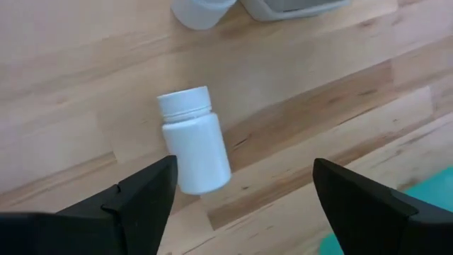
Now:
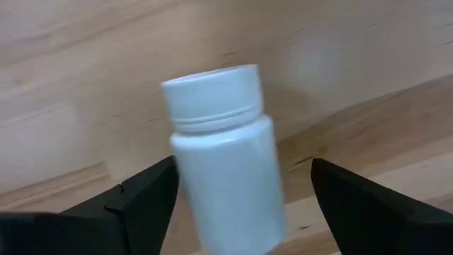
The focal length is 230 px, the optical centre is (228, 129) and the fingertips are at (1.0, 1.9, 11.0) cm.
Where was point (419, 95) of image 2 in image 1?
[300, 100]
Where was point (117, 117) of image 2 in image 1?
[123, 120]
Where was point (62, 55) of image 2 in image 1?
[90, 84]
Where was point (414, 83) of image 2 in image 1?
[296, 94]
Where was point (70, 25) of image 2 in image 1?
[97, 66]
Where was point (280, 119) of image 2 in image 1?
[223, 116]
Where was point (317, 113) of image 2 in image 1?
[245, 113]
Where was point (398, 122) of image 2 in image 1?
[292, 116]
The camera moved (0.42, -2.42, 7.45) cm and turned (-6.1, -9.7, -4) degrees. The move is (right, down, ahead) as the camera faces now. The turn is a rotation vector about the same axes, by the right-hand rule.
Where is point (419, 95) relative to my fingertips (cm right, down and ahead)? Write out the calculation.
Match in image 1: (300, 100)
Lens distortion: small
Corrected for the turn = (300, 100) rotated by (6.1, 9.7, 4) degrees = (351, 79)
Parallax in x = 351 - 419 = -68 px
Pixels from centre = 351 - 228 = 123 px
Depth = (focal length × move right - pixels from centre × move ahead) / parallax = (230 × 0.42 - 123 × 7.45) / (-68) = (96.6 - 916.35) / (-68) = -819.75 / (-68) = 12.1 cm
Right of the camera = (x - centre x) × depth / focal length = (419 - 228) × 12.1 / 230 = 10.0 cm
Down from the camera = (y - centre y) × depth / focal length = (95 - 129) × 12.1 / 230 = -1.8 cm
Offset = (right, down, depth) - fingertips = (10.0, -1.8, 12.1) - (1.0, 1.9, 11.0) = (9.0, -3.7, 1.1) cm
Would closing now pinch that exact spot? no
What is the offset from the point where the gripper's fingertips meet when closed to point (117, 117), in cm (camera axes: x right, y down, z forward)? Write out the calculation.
Match in image 1: (123, 120)
Lens distortion: small
Corrected for the turn = (123, 120) rotated by (6.1, 9.7, 4) degrees = (168, 91)
Parallax in x = 168 - 117 = 51 px
Pixels from centre = 168 - 228 = -60 px
Depth = (focal length × move right - pixels from centre × move ahead) / parallax = (230 × 0.42 - (-60) × 7.45) / 51 = (96.6 - (-447)) / 51 = 543.6 / 51 = 10.7 cm
Right of the camera = (x - centre x) × depth / focal length = (117 - 228) × 10.7 / 230 = -5.2 cm
Down from the camera = (y - centre y) × depth / focal length = (117 - 129) × 10.7 / 230 = -0.6 cm
Offset = (right, down, depth) - fingertips = (-5.2, -0.6, 10.7) - (1.0, 1.9, 11.0) = (-6.2, -2.5, -0.3) cm
Would closing now pinch that exact spot? no
